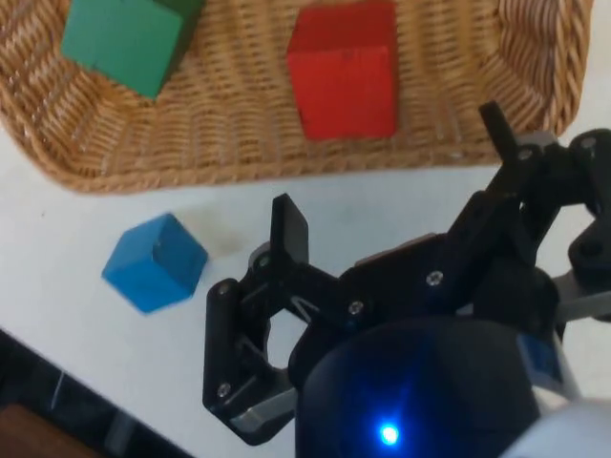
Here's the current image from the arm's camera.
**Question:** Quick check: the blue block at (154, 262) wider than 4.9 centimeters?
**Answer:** yes

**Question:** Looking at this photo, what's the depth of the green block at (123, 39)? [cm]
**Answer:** 27.5 centimeters

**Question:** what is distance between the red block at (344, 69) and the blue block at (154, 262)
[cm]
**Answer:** 20.4 centimeters

